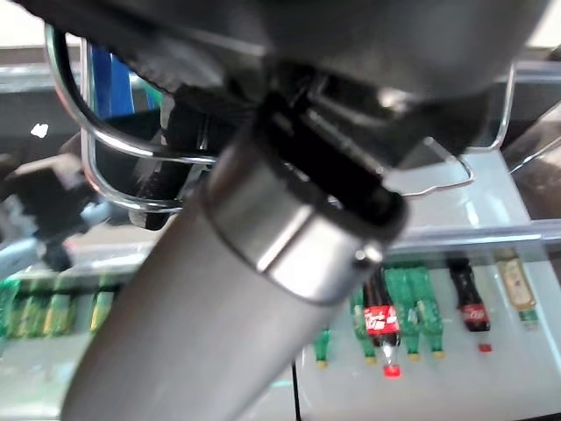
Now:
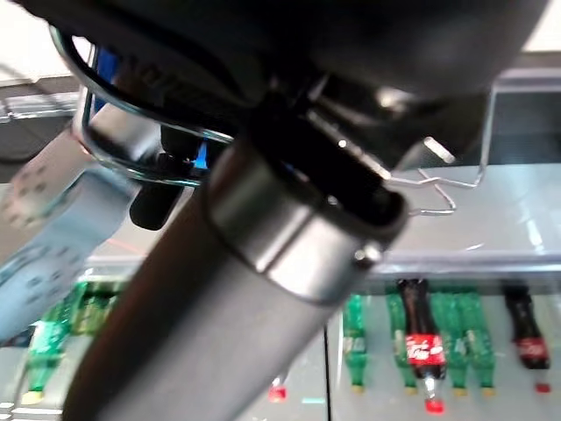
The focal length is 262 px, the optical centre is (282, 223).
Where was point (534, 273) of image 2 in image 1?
[473, 245]
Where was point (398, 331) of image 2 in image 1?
[357, 307]
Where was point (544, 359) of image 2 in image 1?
[485, 322]
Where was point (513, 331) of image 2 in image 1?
[457, 299]
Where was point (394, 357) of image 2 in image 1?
[354, 330]
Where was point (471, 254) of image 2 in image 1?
[420, 230]
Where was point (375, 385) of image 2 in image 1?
[338, 358]
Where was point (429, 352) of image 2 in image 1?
[385, 321]
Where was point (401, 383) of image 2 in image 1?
[362, 354]
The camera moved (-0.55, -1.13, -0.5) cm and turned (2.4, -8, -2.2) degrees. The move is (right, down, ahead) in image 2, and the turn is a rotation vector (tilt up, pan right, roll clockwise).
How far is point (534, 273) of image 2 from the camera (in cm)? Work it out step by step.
Same point in image 1: (473, 245)
Lens distortion: small
With the camera's turn undone = (473, 245) rotated by (-2.4, 8, 2.2) degrees = (536, 269)
Disparity in y = 269 - 273 = -4 px, too small to triangulate
Depth ≈ 47.4 cm
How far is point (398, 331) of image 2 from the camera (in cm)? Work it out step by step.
Same point in image 1: (357, 307)
Lens distortion: small
With the camera's turn undone = (357, 307) rotated by (-2.4, 8, 2.2) degrees = (396, 328)
Disparity in y = 328 - 331 = -3 px, too small to triangulate
Depth ≈ 65.0 cm
